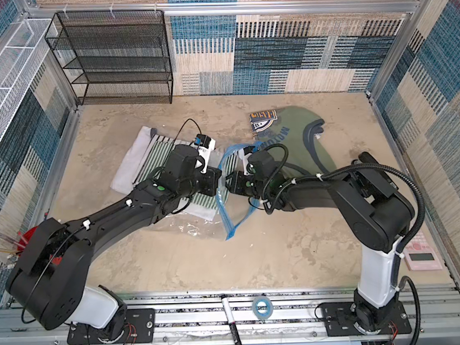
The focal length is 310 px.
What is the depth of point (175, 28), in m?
1.040
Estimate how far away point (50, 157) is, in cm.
110.7
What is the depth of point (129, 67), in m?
1.159
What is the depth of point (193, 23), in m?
1.026
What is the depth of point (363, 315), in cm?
66.0
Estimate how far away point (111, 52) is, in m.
1.107
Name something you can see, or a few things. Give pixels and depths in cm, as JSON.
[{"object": "blue tape roll", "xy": [257, 301], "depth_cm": 77.6}, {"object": "black stapler", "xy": [364, 159], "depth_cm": 98.4}, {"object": "black wire mesh shelf", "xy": [103, 54], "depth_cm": 111.6}]
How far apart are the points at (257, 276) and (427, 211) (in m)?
0.584
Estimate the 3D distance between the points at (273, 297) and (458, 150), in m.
0.637
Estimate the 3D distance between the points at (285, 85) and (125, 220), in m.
0.880
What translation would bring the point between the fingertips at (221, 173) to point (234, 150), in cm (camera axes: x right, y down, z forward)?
4.0, -6.3, 2.9
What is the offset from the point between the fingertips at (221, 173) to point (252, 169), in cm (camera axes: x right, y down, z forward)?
8.0, -2.1, -6.2
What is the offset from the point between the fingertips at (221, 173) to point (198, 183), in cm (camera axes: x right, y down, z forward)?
-5.6, 0.6, -11.9
